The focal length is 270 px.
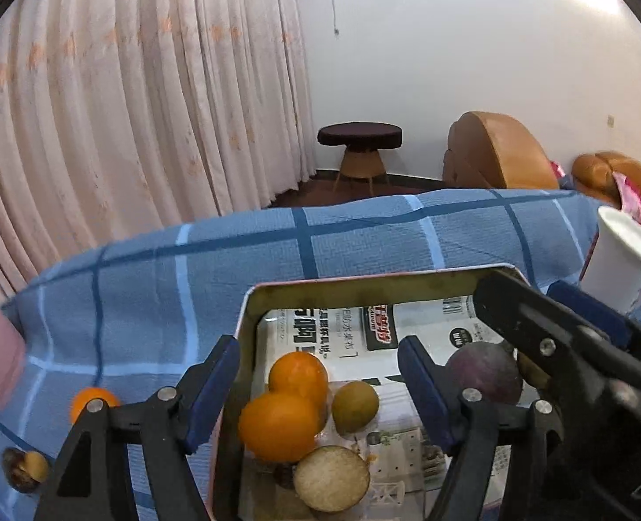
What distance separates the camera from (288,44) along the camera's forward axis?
160.3cm

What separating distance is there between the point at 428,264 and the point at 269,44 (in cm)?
201.1

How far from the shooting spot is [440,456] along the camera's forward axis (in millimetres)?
112

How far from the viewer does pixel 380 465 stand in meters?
0.115

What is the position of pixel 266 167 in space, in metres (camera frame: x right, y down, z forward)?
(-0.388, -0.669, 1.840)

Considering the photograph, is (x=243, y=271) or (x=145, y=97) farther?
(x=145, y=97)

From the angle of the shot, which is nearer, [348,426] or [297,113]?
[348,426]

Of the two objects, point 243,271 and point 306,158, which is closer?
point 243,271

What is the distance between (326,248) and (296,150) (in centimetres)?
210.8

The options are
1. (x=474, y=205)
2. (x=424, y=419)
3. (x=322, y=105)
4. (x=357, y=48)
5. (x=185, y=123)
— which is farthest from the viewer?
(x=322, y=105)

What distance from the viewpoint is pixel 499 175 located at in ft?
2.803

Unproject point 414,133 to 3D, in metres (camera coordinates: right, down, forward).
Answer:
(0.815, -1.107, 2.076)

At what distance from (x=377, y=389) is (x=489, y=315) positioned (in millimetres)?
97

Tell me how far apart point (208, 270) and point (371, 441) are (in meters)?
0.171

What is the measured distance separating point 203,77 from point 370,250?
1.352 meters

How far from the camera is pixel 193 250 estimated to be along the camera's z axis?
0.685 ft

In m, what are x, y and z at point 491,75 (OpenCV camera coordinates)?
(1.388, -1.509, 1.466)

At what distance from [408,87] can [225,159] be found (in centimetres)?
161.2

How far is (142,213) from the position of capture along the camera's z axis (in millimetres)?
951

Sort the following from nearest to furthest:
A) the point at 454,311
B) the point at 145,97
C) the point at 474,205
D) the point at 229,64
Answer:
the point at 454,311, the point at 474,205, the point at 145,97, the point at 229,64

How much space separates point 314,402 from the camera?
126 mm

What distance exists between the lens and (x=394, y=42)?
161.3 cm

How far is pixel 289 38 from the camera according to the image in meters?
1.583
